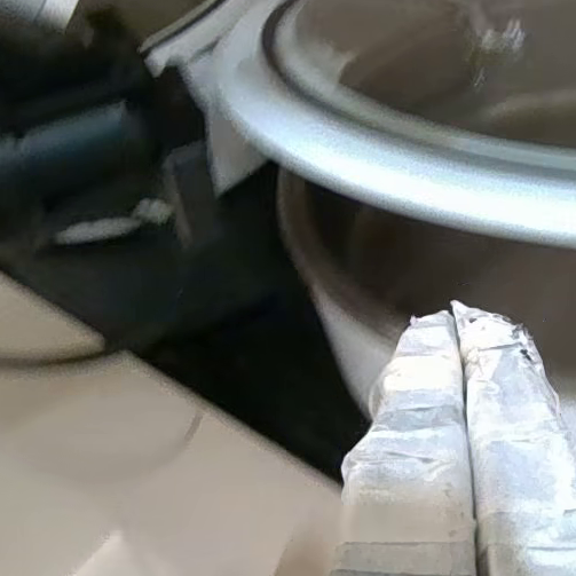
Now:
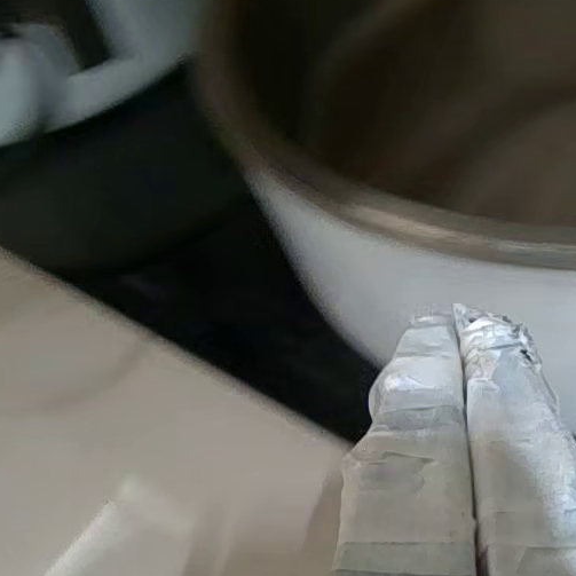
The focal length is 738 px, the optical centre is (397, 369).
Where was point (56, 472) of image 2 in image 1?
[125, 524]
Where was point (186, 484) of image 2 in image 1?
[237, 539]
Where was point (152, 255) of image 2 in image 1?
[207, 345]
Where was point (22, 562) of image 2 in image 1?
out of view
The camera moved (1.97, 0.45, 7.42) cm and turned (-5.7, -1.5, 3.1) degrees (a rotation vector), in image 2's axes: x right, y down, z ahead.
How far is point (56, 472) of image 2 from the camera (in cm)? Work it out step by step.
Match in image 1: (125, 524)
Lens distortion: small
With the camera's turn undone = (125, 524) rotated by (5.7, 1.5, -3.1) degrees = (158, 461)
Disparity in x = 158 - 56 = 102 px
Pixels from centre = 158 - 397 = -239 px
Depth = (focal length * move right - pixels from centre * move ahead) / disparity = (738 * 1.97 - (-239) * 7.42) / 102 = (1453.86 - (-1773.38)) / 102 = 3227.24 / 102 = 31.6 cm
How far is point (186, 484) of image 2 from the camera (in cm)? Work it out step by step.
Match in image 1: (237, 539)
Lens distortion: small
With the camera's turn undone = (237, 539) rotated by (5.7, 1.5, -3.1) degrees = (267, 470)
Disparity in x = 267 - 186 = 81 px
Pixels from centre = 267 - 397 = -130 px
Depth = (focal length * move right - pixels from centre * move ahead) / disparity = (738 * 1.97 - (-130) * 7.42) / 81 = (1453.86 - (-964.6)) / 81 = 2418.46 / 81 = 29.9 cm
